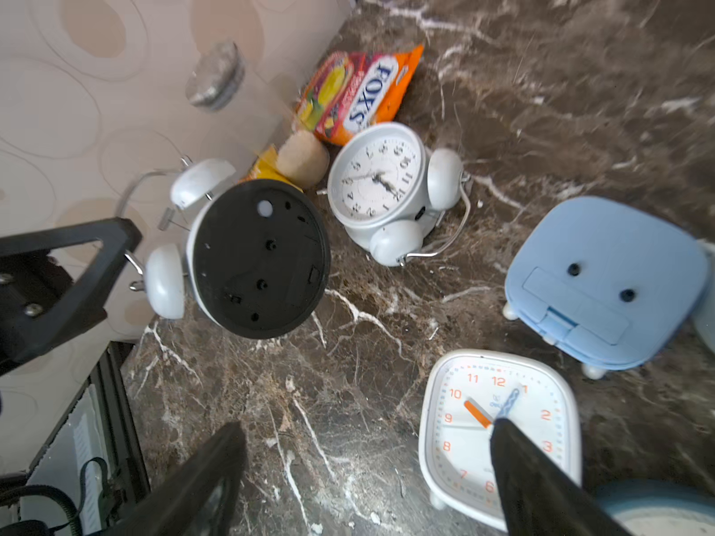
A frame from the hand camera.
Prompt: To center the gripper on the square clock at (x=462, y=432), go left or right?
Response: right

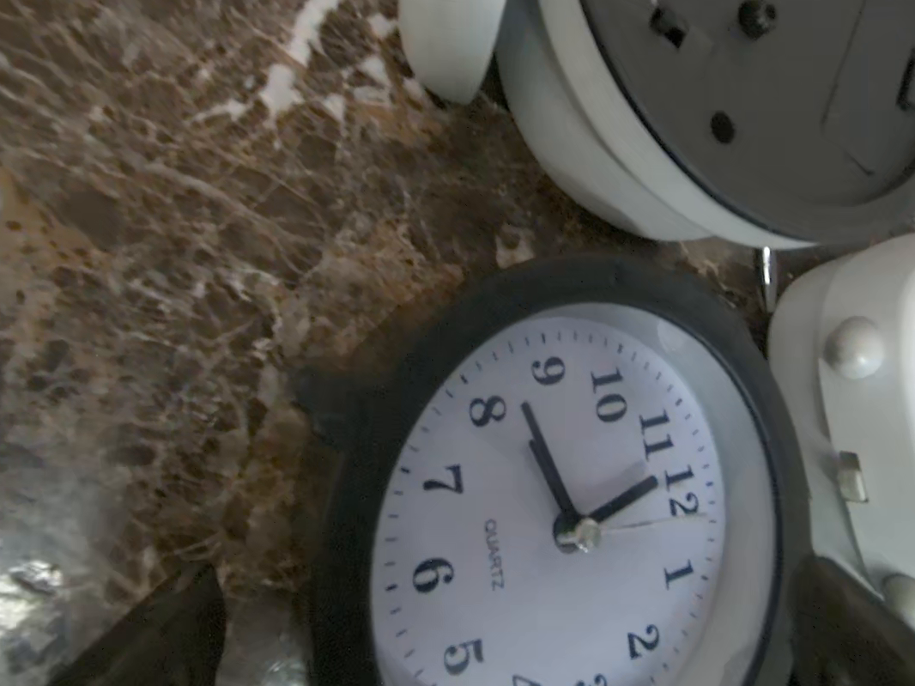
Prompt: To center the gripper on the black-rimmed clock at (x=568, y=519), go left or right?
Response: right

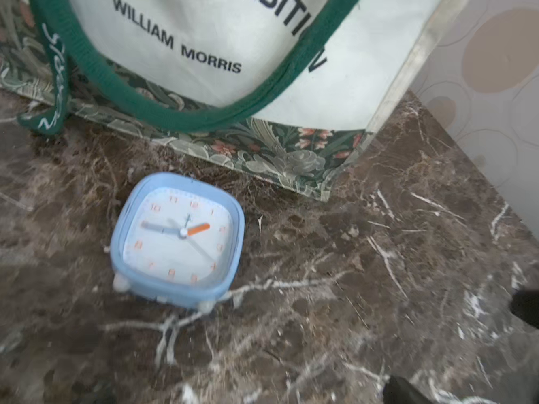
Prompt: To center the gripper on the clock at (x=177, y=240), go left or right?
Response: left

